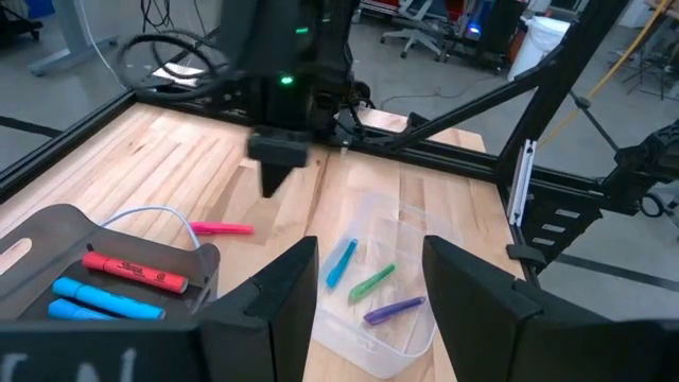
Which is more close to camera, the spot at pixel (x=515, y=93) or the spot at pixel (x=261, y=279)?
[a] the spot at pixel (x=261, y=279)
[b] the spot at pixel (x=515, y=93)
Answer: a
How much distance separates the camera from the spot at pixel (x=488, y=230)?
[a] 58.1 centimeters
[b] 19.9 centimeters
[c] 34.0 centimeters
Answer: a
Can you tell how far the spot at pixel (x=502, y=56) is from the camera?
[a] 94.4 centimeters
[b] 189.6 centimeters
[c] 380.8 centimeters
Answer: c
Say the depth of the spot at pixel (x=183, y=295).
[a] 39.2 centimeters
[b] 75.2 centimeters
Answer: a
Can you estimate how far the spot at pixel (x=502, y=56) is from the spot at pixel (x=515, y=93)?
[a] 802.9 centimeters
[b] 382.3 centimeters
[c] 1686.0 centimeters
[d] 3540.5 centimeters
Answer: b
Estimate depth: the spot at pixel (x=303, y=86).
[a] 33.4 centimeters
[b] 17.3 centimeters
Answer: a
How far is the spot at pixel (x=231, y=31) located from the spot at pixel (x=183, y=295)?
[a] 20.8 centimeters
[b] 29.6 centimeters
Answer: b
